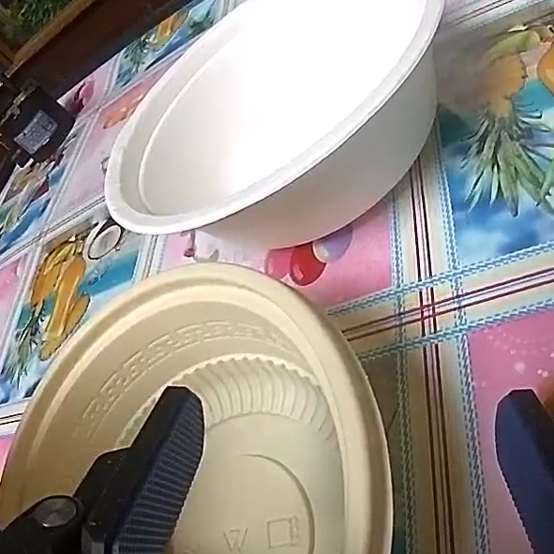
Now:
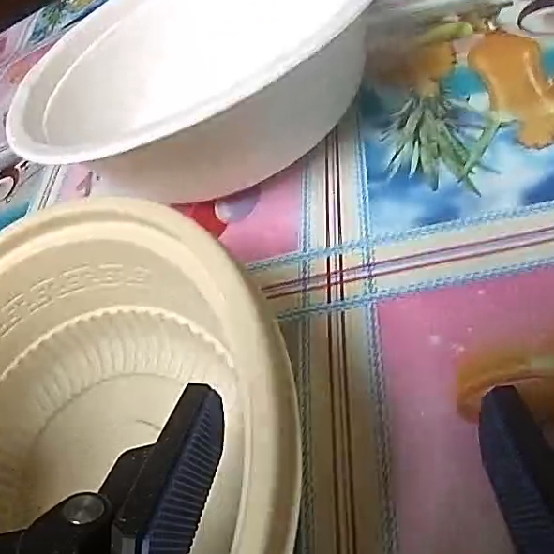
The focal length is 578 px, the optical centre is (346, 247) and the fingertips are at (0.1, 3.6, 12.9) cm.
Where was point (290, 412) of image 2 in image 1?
[377, 443]
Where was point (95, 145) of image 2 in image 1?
[192, 213]
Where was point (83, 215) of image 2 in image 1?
[185, 281]
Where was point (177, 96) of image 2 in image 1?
[263, 155]
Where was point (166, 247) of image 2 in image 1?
[259, 306]
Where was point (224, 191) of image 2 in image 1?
[319, 233]
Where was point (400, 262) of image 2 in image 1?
[486, 292]
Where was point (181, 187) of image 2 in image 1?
[278, 234]
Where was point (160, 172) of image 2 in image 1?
[257, 224]
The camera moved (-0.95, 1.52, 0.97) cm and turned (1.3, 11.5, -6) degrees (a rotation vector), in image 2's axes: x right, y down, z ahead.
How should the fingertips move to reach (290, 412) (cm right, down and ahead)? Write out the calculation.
Same point in image 1: (377, 443)
Lens distortion: too large to triangulate
Depth ≈ 9.7 cm
Right of the camera = (x − centre x) × depth / focal length = (290 − 346) × 9.7 / 578 = -0.9 cm
Down from the camera = (y − centre y) × depth / focal length = (412 − 247) × 9.7 / 578 = 2.8 cm
Offset = (right, down, depth) − fingertips = (-0.9, 2.8, 9.7) − (0.1, 3.6, 12.9) = (-1.0, -0.8, -3.2) cm
Between the fingers? maybe
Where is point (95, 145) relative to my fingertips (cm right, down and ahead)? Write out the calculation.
Same point in image 1: (192, 213)
Lens distortion: too large to triangulate
Depth ≈ 14.6 cm
Right of the camera ≈ -6.9 cm
Down from the camera ≈ -2.8 cm
Offset = (right, down, depth) − fingertips = (-6.9, -2.8, 14.6) − (0.1, 3.6, 12.9) = (-7.0, -6.4, 1.7) cm
Between the fingers? no
